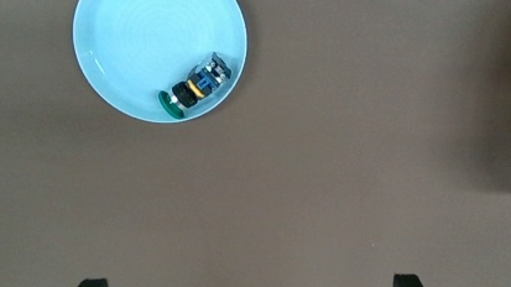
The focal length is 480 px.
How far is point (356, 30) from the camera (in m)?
0.539
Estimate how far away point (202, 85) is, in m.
0.514
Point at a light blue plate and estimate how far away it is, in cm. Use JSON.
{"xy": [155, 14], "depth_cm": 52.5}
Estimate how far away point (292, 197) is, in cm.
59.4
